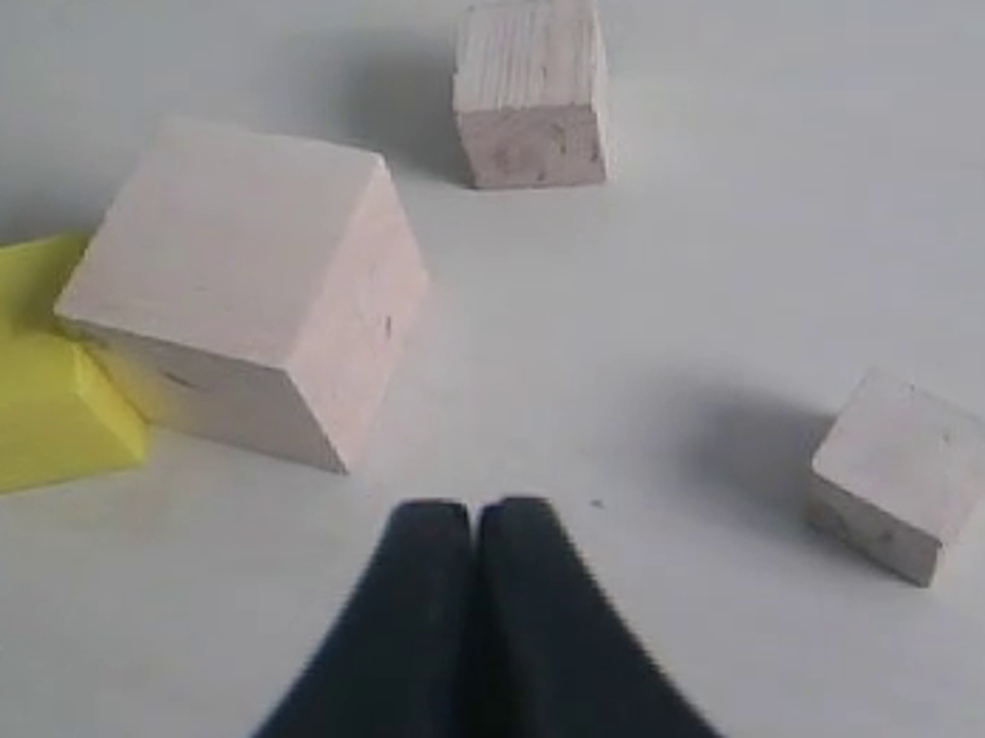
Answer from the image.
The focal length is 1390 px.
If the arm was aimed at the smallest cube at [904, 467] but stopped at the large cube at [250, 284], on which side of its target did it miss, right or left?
left

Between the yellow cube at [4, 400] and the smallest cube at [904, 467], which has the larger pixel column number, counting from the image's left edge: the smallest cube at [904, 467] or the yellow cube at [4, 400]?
the smallest cube

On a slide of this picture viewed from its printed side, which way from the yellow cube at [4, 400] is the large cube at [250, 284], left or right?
right

